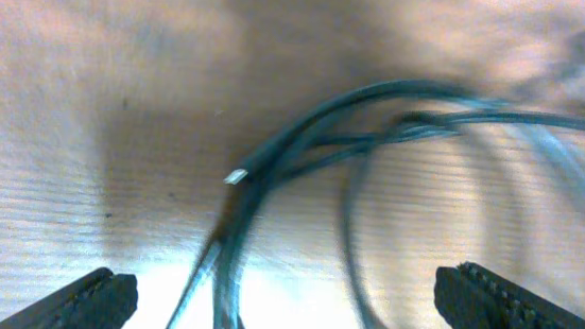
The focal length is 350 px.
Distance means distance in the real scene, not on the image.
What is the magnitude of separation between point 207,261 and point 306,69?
0.09 meters

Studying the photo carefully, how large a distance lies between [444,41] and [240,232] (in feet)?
0.43

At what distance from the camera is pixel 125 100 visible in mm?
132

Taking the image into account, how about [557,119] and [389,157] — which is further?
[557,119]

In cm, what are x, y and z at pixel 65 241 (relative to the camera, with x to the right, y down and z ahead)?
(-8.5, 2.9, 12.6)

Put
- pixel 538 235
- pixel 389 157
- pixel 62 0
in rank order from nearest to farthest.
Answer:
1. pixel 62 0
2. pixel 389 157
3. pixel 538 235

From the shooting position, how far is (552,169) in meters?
0.18

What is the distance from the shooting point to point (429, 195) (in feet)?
0.54

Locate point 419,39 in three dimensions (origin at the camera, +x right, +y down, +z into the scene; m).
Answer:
(0.060, -0.059, 0.164)

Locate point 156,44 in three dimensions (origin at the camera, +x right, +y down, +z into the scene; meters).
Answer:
(-0.054, -0.047, 0.134)

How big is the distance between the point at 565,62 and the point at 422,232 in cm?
12.3

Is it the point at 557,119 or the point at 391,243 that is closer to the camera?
the point at 391,243

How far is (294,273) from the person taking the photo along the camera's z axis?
149 millimetres

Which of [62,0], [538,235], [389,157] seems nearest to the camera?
[62,0]

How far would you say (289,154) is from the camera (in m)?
0.15

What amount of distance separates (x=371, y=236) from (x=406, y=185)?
1.15 inches

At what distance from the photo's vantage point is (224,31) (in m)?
0.14

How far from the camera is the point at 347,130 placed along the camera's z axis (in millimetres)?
155

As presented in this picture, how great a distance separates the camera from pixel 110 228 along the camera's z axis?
13.0 centimetres

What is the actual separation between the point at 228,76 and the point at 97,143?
2.25 inches

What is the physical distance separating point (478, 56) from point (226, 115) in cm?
12.7

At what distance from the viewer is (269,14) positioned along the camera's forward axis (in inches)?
5.73
